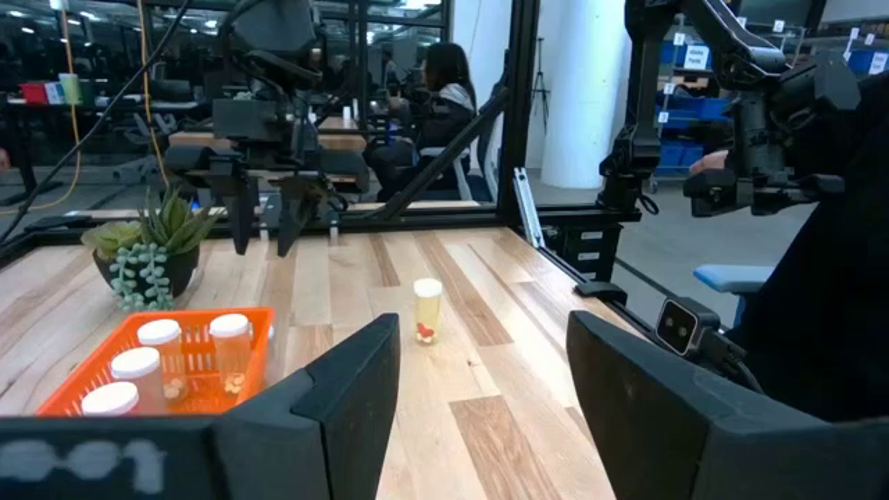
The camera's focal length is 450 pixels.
(1) how far is the round white cap at (161,331) away from the gripper tips
Use centimeters.
Solution: 31.3 centimeters
(2) need to line up on the basket at (209,400), how much each way
Use centimeters.
Solution: 19.9 centimeters to the left, 17.4 centimeters down
(3) Estimate how far from the lens the basket at (209,400) is. Use centimeters.
Solution: 35.3 centimeters
